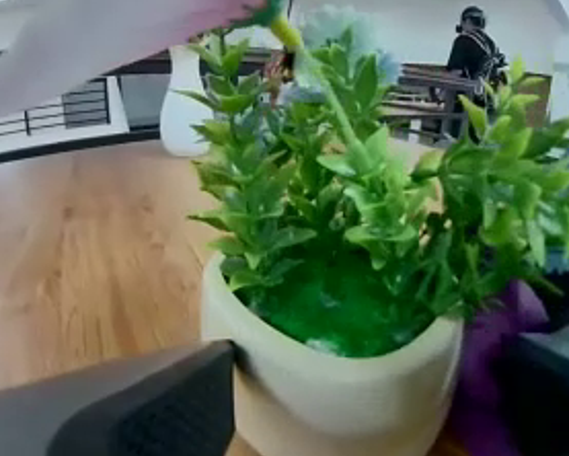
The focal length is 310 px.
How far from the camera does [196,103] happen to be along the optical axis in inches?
22.14

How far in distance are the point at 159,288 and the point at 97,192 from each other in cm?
26.5

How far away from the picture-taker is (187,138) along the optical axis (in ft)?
1.880

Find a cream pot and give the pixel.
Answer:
(325, 401)

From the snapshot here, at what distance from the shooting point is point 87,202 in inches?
15.70

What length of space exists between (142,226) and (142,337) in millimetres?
167

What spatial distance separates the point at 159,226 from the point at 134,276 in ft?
0.292

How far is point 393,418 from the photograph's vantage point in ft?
0.252

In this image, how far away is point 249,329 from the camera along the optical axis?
0.304ft

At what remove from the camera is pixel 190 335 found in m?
0.207

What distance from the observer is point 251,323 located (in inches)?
3.66

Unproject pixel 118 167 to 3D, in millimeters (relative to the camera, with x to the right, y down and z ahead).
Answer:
(-295, -98, 531)

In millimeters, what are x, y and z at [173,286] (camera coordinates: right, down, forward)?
(-89, 47, 252)

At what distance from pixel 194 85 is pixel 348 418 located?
0.598 meters

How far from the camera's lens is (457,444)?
4.88 inches
